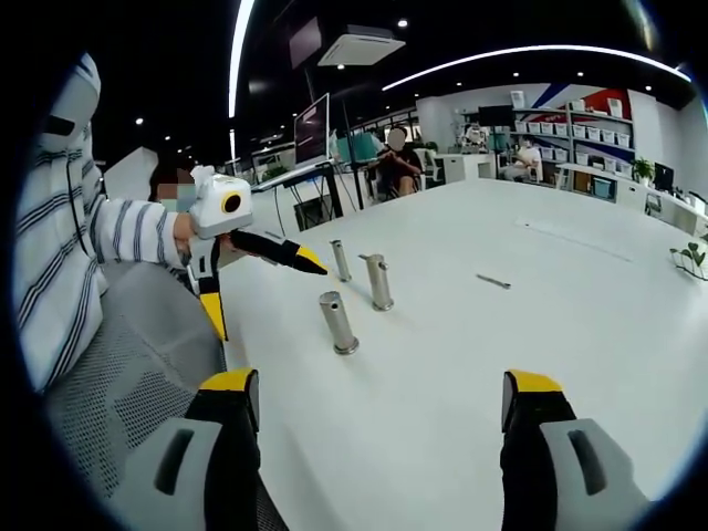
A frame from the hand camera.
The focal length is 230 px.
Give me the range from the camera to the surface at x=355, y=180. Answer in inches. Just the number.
75.7

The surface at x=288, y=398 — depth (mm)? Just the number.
181

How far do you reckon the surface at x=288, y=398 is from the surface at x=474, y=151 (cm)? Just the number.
487.2

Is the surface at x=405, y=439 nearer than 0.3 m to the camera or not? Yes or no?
yes

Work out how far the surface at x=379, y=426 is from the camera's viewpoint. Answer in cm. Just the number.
14.8

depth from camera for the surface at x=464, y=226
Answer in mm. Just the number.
473

